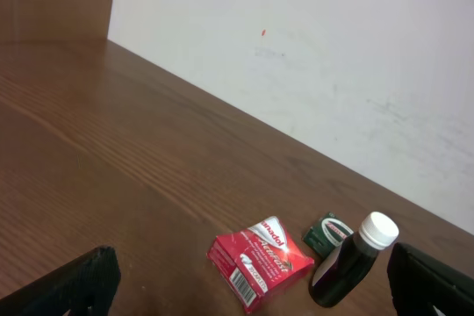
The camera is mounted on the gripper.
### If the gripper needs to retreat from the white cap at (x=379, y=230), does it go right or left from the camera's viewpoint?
left

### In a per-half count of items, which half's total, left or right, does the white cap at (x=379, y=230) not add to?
left

